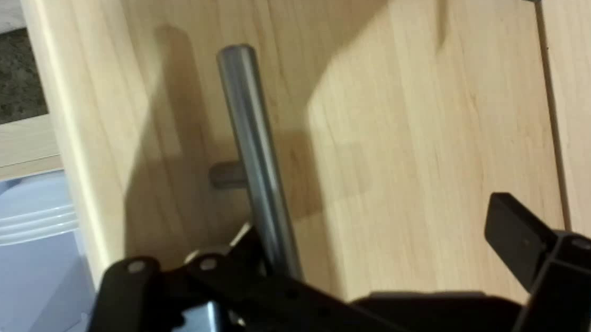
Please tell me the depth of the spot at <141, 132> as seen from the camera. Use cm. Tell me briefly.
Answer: From the lens, the spot at <141, 132> is about 13.8 cm away.
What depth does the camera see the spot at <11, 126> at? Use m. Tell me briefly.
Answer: In this image, the depth of the spot at <11, 126> is roughly 0.477 m.
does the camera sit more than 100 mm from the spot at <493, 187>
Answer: Yep
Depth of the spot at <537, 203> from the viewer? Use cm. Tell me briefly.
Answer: The camera is separated from the spot at <537, 203> by 34.7 cm.
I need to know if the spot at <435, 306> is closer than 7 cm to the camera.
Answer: Nope
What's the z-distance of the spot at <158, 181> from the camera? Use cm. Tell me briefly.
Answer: The camera sees the spot at <158, 181> at a depth of 14.0 cm.
